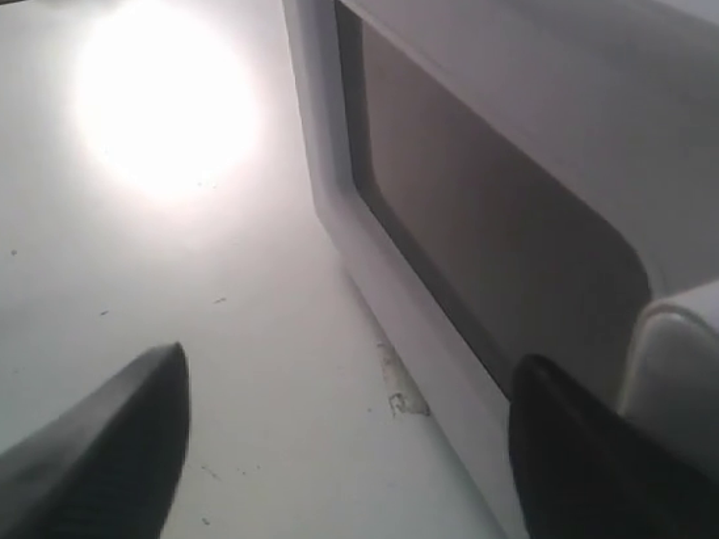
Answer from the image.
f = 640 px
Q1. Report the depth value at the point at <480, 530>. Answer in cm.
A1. 30.0

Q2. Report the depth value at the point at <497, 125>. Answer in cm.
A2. 16.7

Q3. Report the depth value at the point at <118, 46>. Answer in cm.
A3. 71.3

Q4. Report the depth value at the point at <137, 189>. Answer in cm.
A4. 50.7

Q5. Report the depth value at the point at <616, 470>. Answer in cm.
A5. 8.2

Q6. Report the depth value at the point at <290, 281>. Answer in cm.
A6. 42.2

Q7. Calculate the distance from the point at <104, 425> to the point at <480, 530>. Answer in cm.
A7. 24.9

